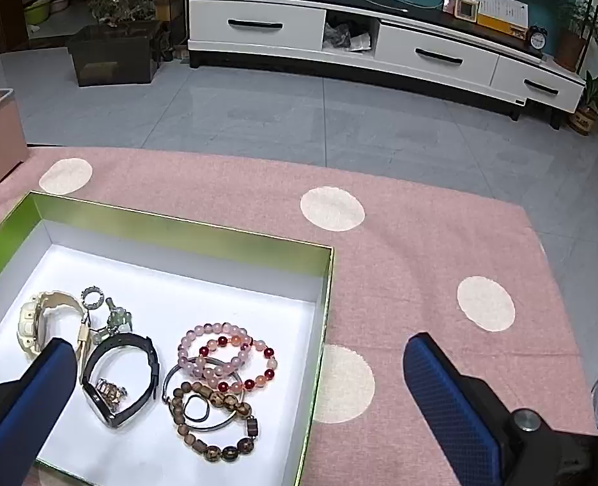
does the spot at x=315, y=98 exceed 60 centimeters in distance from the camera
Yes
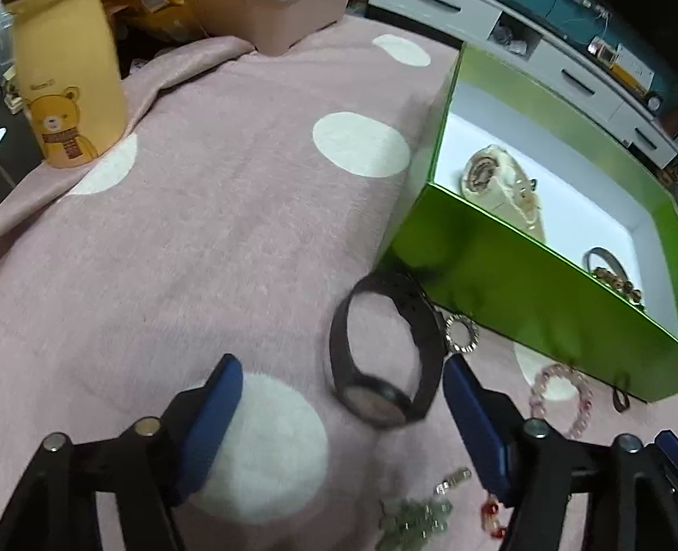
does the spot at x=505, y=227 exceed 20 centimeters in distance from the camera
No
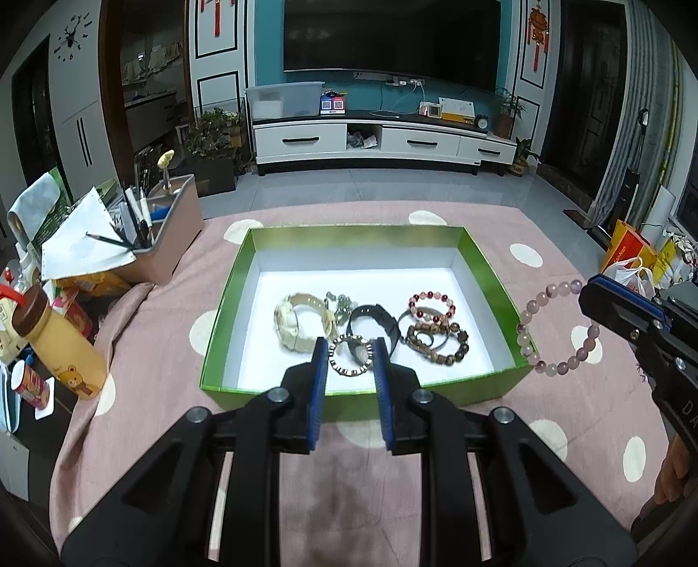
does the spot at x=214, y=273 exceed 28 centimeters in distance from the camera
Yes
